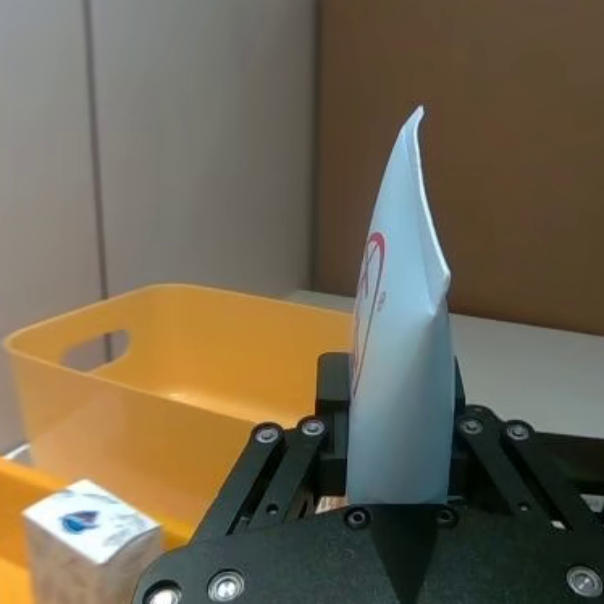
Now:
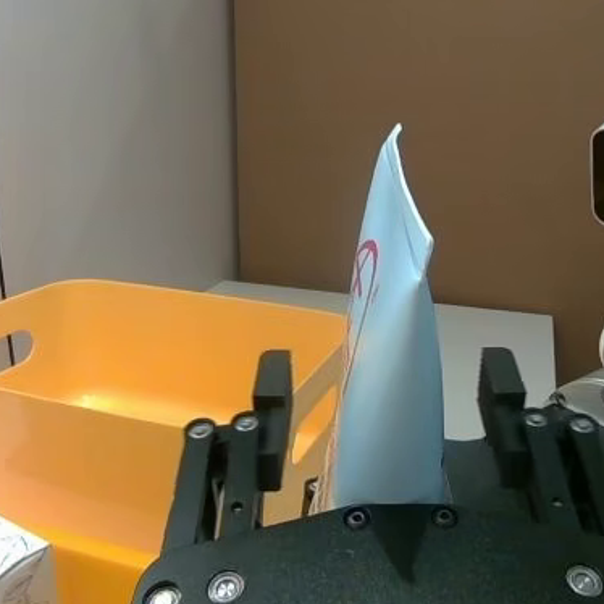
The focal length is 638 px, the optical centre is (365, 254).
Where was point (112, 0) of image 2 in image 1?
[212, 22]
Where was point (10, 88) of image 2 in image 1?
[120, 103]
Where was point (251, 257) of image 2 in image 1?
[325, 268]
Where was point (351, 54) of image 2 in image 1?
[433, 74]
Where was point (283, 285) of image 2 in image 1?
hidden
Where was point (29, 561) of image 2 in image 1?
[144, 538]
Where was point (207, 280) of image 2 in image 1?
[284, 288]
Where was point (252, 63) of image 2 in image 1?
[336, 81]
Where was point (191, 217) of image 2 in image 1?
[272, 227]
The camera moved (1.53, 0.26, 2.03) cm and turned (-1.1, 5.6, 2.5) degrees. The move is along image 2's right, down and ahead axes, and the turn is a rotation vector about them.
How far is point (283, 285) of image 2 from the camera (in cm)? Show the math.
Match in image 1: hidden, so can't triangulate
Depth by eye ≈ 100.2 cm
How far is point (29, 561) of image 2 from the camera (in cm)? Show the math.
Match in image 1: (144, 538)
Lens distortion: small
Corrected for the turn = (144, 538) rotated by (1.1, -5.6, -2.5) degrees = (87, 545)
Shift in x = 87 − 29 = 58 px
Pixels from centre = 87 − 365 = -278 px
Depth = (focal length × move right − pixels from centre × move ahead) / shift = (638 × 1.53 − (-278) × 2.03) / 58 = (976.14 − (-564.34)) / 58 = 1540.48 / 58 = 26.6 cm
